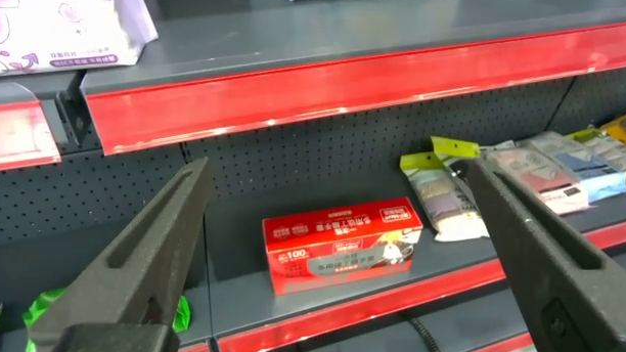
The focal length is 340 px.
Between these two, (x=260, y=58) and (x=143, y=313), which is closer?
(x=143, y=313)

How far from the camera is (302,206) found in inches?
27.98

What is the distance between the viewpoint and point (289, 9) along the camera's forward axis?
0.337 meters

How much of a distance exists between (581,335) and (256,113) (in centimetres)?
21.7

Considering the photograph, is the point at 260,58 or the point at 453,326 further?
the point at 453,326

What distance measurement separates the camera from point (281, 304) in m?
0.542

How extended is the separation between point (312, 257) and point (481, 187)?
39.9 cm

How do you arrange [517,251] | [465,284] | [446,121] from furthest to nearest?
[446,121] > [465,284] > [517,251]

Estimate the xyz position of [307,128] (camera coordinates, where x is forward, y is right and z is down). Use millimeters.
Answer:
(683, -12, -97)

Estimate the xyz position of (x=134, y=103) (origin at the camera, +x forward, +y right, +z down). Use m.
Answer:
(0.226, -0.121, -0.049)

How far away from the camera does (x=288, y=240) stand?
486 mm

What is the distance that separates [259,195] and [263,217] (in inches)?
2.65

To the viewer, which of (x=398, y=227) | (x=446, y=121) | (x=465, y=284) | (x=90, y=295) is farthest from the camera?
(x=446, y=121)

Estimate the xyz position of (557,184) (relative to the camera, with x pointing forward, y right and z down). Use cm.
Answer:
(67.0, 49.7, 1.8)

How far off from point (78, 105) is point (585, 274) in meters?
0.294

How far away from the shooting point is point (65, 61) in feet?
0.759

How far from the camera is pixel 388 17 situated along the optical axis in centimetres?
30.8

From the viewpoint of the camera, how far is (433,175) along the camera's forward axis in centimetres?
70.6

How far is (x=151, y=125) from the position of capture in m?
0.233

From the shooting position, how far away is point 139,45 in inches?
10.34

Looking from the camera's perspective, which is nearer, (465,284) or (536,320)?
(536,320)

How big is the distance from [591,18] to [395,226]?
12.67 inches

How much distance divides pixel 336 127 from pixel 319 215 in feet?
0.800
